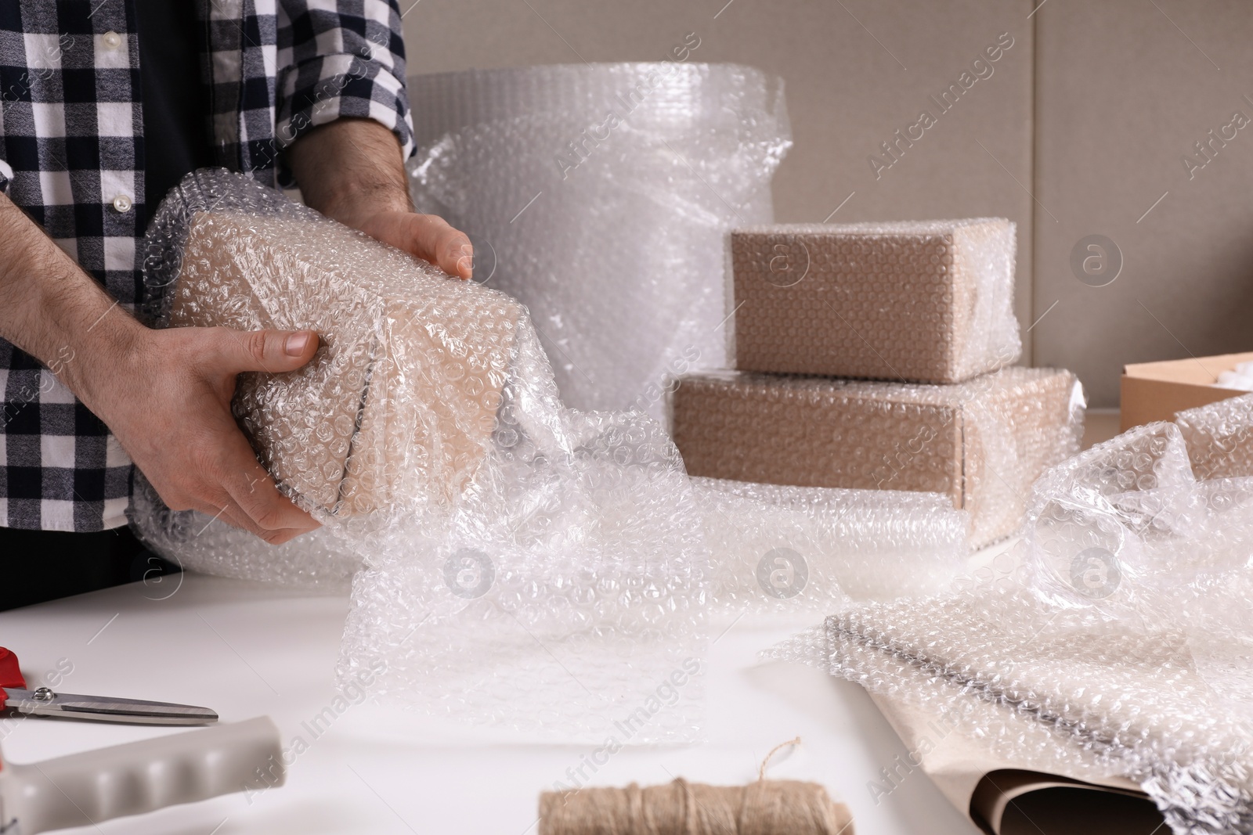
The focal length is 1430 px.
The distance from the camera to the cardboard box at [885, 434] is 43.6 inches.
